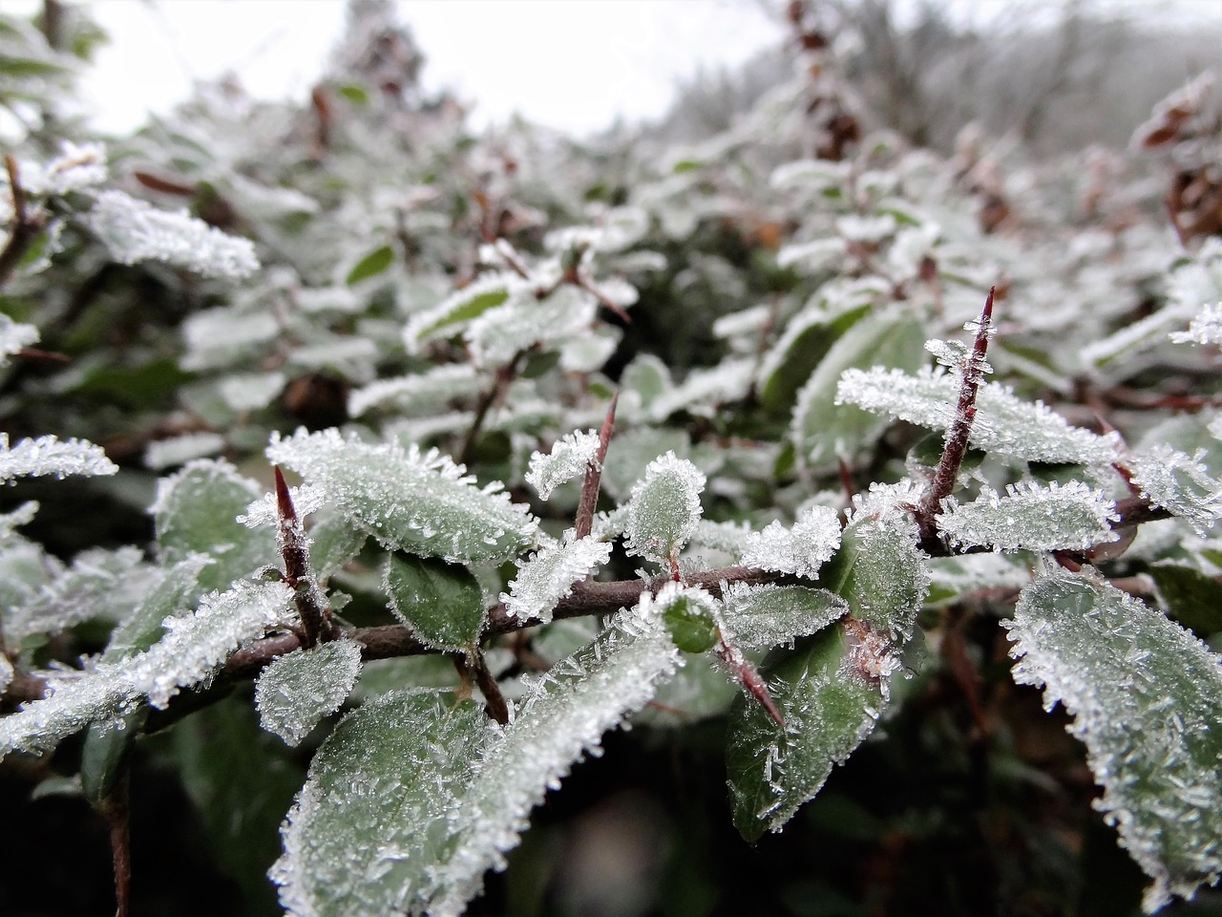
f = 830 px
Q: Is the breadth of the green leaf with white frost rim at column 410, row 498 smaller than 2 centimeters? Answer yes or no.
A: yes
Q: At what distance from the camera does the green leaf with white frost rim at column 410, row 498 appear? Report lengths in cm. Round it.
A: approx. 7 centimeters
